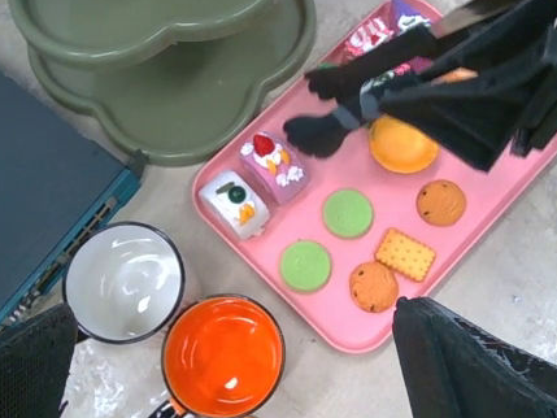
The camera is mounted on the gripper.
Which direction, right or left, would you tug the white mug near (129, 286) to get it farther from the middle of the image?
Left
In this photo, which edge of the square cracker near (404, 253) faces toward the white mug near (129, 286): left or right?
Left
